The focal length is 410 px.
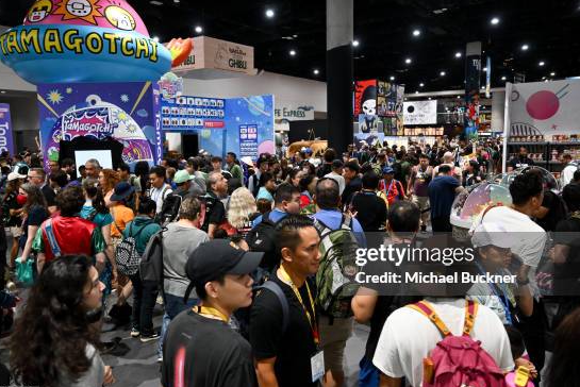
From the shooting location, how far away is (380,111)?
2033 centimetres

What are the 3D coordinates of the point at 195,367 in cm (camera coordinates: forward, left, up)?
(140, 32, -59)

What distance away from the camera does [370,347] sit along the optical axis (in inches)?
86.1

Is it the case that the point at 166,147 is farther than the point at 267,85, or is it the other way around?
the point at 267,85

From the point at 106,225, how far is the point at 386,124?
1885 centimetres

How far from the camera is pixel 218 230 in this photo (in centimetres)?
370

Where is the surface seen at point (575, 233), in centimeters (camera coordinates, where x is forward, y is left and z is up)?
(288, -197, -28)

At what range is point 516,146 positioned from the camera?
7.51 m

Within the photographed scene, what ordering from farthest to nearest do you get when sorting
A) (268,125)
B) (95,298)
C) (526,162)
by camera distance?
(268,125) → (526,162) → (95,298)

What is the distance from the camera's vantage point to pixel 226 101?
49.2ft

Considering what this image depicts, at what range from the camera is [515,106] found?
7.34 metres

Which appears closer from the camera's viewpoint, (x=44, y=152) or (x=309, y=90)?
(x=44, y=152)

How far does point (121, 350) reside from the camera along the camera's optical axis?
381cm

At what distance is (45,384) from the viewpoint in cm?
146

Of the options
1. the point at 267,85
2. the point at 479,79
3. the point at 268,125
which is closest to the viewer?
the point at 268,125

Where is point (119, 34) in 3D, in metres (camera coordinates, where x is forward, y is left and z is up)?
(6.89, 2.87, 2.69)

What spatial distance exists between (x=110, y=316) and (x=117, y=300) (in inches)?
7.1

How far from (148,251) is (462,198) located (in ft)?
12.4

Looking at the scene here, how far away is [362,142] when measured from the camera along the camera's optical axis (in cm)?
1516

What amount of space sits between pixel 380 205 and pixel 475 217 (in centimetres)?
91

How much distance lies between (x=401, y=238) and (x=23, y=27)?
23.5 feet

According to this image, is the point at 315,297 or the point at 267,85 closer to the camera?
the point at 315,297

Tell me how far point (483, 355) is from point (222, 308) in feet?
3.04
